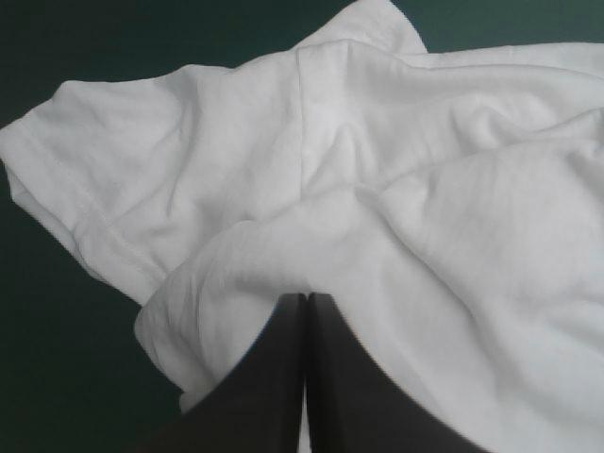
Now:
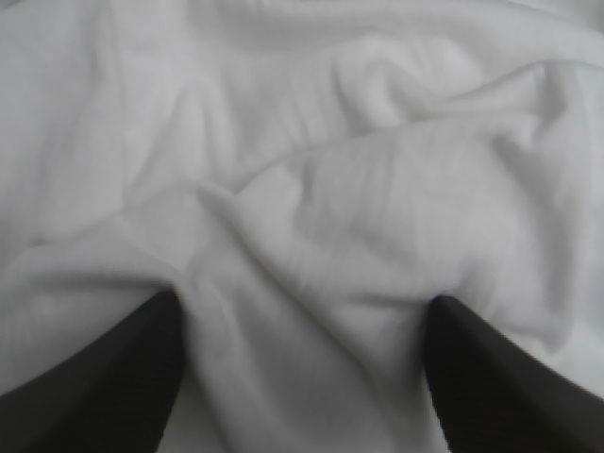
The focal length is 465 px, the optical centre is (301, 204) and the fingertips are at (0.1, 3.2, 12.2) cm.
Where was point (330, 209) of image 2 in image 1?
[450, 201]
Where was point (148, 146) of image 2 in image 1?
[318, 161]
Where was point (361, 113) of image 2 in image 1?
[471, 140]
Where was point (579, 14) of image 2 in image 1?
out of view
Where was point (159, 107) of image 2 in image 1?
[326, 137]
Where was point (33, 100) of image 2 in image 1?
[245, 128]
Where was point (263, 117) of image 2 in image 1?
[398, 143]
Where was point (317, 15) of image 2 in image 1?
[440, 79]
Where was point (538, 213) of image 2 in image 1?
[602, 209]
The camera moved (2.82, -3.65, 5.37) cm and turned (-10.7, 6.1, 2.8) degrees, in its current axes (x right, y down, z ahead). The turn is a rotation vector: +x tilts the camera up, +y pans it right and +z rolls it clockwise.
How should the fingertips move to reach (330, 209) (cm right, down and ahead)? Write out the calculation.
In image 1: (450, 201)
Lens distortion: small
Corrected for the turn = (450, 201) rotated by (10.7, -6.1, -2.8) degrees = (397, 108)
Disparity in y = 108 - 209 = -101 px
Pixels from centre = 108 - 204 = -96 px
Depth = (focal length * move down - pixels from centre * move ahead) / disparity = (465 * (-3.65) - (-96) * 5.37) / (-101) = (-1697.25 - (-515.52)) / (-101) = -1181.73 / (-101) = 11.7 cm
Right of the camera = (x - centre x) * depth / focal length = (330 - 301) * 11.7 / 465 = 0.7 cm
Down from the camera = (y - centre y) * depth / focal length = (209 - 204) * 11.7 / 465 = 0.1 cm
From the fingertips = (right, down, depth) - fingertips = (0.7, 0.1, 11.7) - (0.1, 3.2, 12.2) = (0.6, -3.1, -0.5) cm
Would the fingertips close on that exact spot? no
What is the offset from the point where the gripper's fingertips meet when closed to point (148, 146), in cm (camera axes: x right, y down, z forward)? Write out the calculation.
In image 1: (318, 161)
Lens distortion: small
Corrected for the turn = (318, 161) rotated by (10.7, -6.1, -2.8) degrees = (264, 71)
Disparity in x = 264 - 148 = 116 px
Pixels from centre = 264 - 301 = -37 px
Depth = (focal length * move right - pixels from centre * move ahead) / disparity = (465 * 2.82 - (-37) * 5.37) / 116 = (1311.3 - (-198.69)) / 116 = 1509.99 / 116 = 13.0 cm
Right of the camera = (x - centre x) * depth / focal length = (148 - 301) * 13.0 / 465 = -4.3 cm
Down from the camera = (y - centre y) * depth / focal length = (146 - 204) * 13.0 / 465 = -1.6 cm
From the fingertips = (right, down, depth) - fingertips = (-4.3, -1.6, 13.0) - (0.1, 3.2, 12.2) = (-4.4, -4.8, 0.8) cm
Would the fingertips close on that exact spot? no
